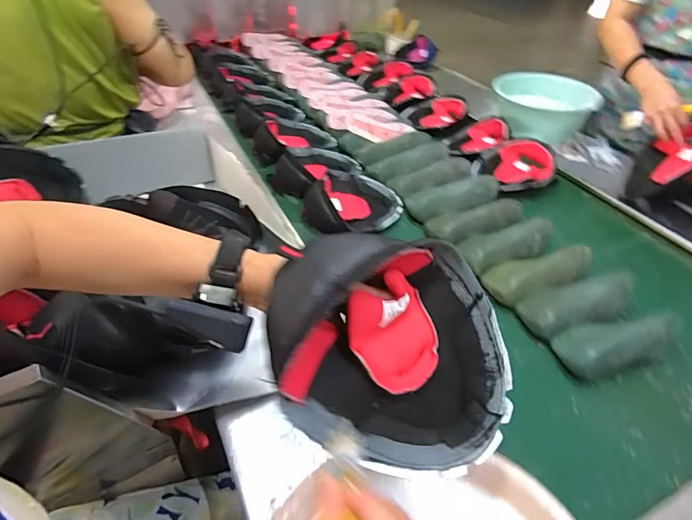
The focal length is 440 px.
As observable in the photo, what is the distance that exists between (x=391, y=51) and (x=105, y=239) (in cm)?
195.0

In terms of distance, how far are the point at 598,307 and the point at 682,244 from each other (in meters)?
0.419

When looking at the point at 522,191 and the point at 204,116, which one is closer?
the point at 522,191

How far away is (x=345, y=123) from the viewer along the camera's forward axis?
4.330ft

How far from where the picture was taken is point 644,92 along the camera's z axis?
44.70 inches

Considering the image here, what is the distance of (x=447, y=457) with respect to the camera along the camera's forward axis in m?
0.364

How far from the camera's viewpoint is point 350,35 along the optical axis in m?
2.163

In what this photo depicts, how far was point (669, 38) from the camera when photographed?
1135mm

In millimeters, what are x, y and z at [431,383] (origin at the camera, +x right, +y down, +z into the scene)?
(76, 110, 387)

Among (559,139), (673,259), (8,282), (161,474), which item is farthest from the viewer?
(559,139)

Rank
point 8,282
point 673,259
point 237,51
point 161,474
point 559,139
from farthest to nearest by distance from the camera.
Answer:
point 237,51, point 559,139, point 673,259, point 161,474, point 8,282

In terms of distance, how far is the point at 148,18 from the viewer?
0.951 metres

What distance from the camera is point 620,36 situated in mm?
1149

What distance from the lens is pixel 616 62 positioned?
46.50 inches

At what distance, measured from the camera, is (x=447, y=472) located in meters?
0.359

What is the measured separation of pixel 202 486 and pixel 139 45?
91.4cm

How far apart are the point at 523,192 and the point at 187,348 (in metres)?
0.911

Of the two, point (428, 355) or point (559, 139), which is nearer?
point (428, 355)

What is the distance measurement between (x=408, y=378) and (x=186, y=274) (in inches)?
8.34

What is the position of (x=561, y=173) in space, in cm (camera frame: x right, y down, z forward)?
(60.6, -24.3, 122.1)

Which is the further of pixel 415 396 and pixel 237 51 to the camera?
pixel 237 51

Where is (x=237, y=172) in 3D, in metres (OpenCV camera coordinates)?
(-0.245, -0.198, 0.984)

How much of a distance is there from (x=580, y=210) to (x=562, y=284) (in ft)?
1.206
